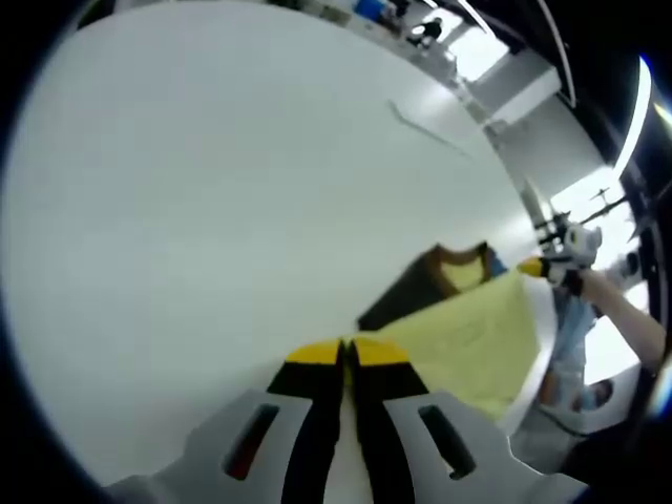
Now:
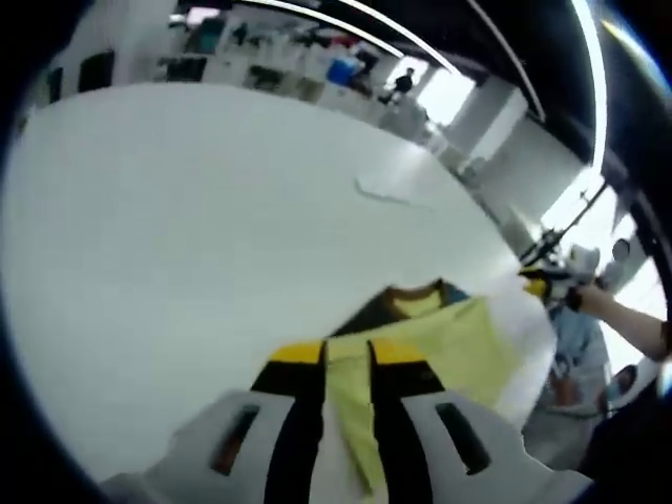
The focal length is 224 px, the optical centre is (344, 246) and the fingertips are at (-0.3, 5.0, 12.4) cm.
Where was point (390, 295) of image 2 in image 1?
[437, 257]
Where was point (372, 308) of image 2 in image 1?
[415, 274]
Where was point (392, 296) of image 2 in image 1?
[439, 258]
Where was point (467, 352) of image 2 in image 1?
[501, 339]
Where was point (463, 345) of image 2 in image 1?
[499, 331]
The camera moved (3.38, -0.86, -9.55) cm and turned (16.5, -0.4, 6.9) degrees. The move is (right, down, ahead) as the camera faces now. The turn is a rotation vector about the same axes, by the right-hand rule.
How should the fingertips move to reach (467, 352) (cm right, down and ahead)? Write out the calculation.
Match in image 1: (501, 339)
Lens distortion: too large to triangulate
Depth: about 27.4 cm
Right of the camera: about 18.7 cm
Down from the camera: about 16.1 cm
From the fingertips = (right, down, depth) - fingertips = (18.7, 16.1, 27.4) - (-0.3, 5.0, 12.4) = (19.0, 11.1, 15.0) cm
Would the fingertips close on that exact spot? no
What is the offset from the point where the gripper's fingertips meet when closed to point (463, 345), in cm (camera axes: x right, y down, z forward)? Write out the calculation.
Match in image 1: (499, 331)
Lens distortion: too large to triangulate
Depth: about 27.9 cm
Right of the camera: about 18.0 cm
Down from the camera: about 15.1 cm
From the fingertips = (right, down, depth) - fingertips = (18.0, 15.1, 27.9) - (-0.3, 5.0, 12.4) = (18.3, 10.1, 15.5) cm
Would the fingertips close on that exact spot? no
